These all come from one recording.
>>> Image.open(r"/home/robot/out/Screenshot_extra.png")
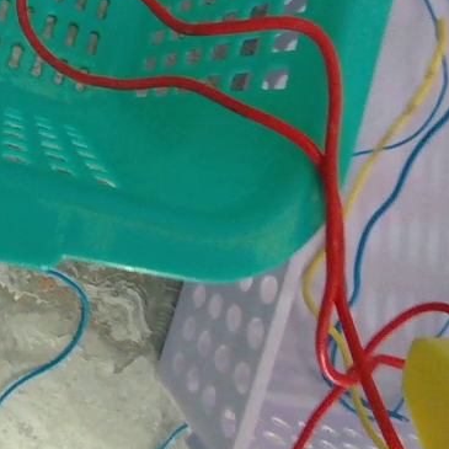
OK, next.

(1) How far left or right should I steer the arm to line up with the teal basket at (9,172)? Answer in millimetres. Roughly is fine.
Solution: 30 mm left
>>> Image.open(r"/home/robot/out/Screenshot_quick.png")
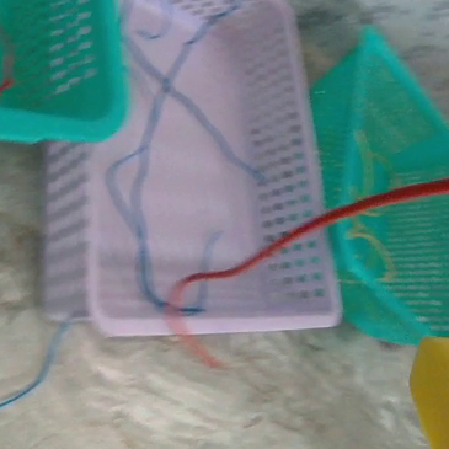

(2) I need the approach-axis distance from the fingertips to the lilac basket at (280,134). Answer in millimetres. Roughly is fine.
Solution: ~383 mm
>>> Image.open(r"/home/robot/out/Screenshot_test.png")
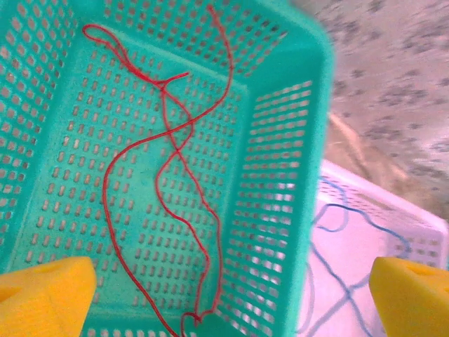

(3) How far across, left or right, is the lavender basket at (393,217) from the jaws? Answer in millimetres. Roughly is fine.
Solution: 229 mm right
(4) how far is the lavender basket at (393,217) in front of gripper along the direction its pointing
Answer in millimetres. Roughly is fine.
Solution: ~252 mm
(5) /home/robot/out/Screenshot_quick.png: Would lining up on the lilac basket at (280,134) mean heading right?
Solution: yes
